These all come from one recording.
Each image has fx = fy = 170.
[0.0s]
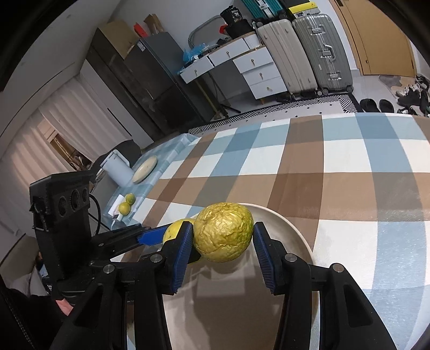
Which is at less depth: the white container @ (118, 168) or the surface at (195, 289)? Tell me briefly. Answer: That's the surface at (195, 289).
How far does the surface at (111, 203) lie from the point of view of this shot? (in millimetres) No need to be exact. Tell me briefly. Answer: Depth: 919 millimeters.
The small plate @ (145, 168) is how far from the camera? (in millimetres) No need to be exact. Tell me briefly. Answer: Maybe 829 millimeters.
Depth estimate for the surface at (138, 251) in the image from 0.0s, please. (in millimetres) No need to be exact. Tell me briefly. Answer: About 270 millimeters from the camera.
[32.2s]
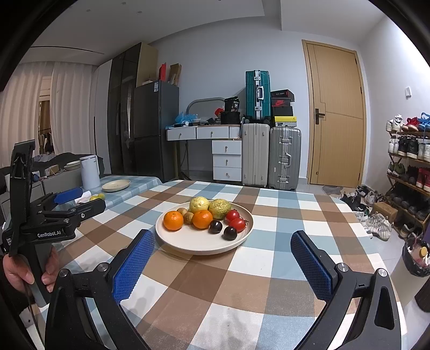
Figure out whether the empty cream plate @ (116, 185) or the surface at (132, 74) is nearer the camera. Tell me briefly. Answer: That's the empty cream plate @ (116, 185).
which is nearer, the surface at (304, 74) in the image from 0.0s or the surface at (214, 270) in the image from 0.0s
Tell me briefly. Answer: The surface at (214, 270) in the image from 0.0s, it seems.
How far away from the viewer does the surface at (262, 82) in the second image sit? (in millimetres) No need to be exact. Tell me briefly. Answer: I'd estimate 1562 millimeters.
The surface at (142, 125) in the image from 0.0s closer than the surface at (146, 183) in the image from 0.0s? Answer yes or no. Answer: No.
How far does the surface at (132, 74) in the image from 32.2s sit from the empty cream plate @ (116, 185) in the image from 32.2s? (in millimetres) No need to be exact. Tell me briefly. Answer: About 2249 millimeters apart.
